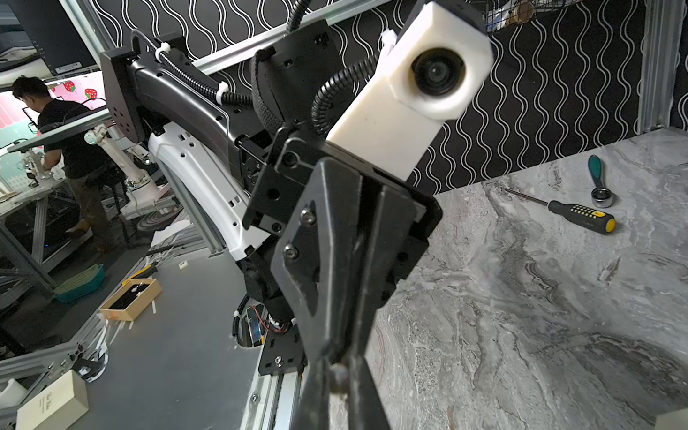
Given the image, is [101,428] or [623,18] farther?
[623,18]

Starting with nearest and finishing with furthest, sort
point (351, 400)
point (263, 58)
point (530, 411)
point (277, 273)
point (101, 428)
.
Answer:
point (351, 400) < point (277, 273) < point (263, 58) < point (530, 411) < point (101, 428)

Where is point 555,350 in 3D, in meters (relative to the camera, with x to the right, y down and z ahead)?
(0.241, 0.142, 0.368)

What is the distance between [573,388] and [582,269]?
0.169m

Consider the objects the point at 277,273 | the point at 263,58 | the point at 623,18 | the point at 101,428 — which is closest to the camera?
the point at 277,273

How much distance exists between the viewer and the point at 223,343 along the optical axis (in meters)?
0.556

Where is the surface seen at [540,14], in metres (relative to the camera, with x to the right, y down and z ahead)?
(0.379, -0.360, 0.588)

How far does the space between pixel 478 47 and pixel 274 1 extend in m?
0.615

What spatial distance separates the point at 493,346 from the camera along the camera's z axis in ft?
1.294

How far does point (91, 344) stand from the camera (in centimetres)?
68.6

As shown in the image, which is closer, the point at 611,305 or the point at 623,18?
the point at 611,305

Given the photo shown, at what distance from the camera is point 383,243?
134 mm

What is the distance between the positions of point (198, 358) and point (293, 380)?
203 millimetres

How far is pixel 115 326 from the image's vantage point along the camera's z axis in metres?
0.712

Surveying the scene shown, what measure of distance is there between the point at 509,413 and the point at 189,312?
0.587 metres

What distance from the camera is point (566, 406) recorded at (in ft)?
1.061

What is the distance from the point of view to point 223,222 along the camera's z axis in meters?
0.433

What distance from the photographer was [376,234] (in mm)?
135

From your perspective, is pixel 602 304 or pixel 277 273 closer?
pixel 277 273

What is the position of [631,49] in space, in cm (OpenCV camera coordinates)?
(57.1, -30.7, 61.2)

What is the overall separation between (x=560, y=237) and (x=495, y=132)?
294mm

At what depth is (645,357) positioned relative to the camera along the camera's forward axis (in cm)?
33.4

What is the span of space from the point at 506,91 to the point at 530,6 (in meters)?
0.209
